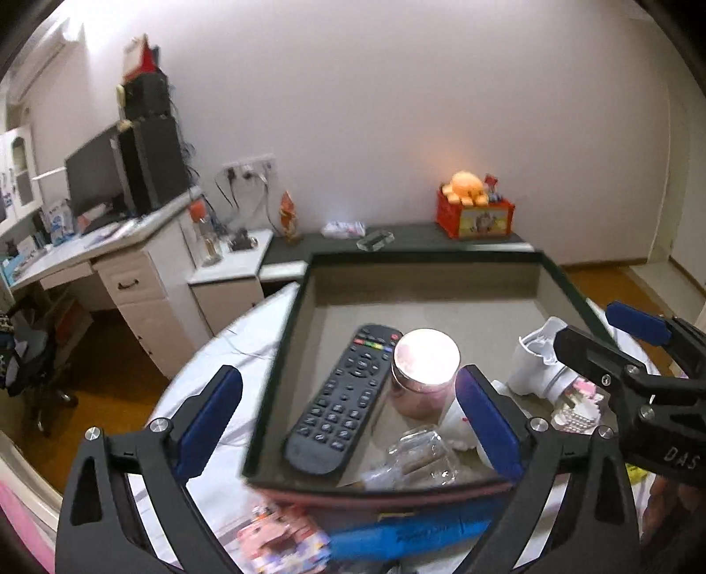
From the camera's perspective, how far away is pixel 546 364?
0.488ft

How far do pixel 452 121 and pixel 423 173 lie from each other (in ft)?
0.974

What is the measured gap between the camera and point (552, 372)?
0.474 feet

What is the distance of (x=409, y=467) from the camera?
0.141 meters

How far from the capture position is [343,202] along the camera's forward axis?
1.191m

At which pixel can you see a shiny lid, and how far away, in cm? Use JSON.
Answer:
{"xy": [424, 370], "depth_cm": 15.8}

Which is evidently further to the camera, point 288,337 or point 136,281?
point 136,281

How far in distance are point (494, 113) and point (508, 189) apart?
0.411 m

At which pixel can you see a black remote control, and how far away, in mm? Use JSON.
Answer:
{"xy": [341, 398], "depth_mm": 185}

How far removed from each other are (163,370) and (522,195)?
2018mm

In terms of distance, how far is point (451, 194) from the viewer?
102.7 centimetres

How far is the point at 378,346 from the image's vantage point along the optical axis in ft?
0.742

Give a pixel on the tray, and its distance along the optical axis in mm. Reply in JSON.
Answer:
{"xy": [424, 257], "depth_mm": 283}

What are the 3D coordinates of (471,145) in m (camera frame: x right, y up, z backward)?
(0.591, 0.682, -1.048)

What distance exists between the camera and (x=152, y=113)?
67.0 cm

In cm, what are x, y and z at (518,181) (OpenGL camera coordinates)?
(91.6, 57.6, -114.3)

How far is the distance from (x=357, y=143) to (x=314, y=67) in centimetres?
39.9

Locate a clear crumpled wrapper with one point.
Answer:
(415, 455)

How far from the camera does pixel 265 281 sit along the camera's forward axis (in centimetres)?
97.3

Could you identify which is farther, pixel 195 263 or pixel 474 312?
pixel 195 263
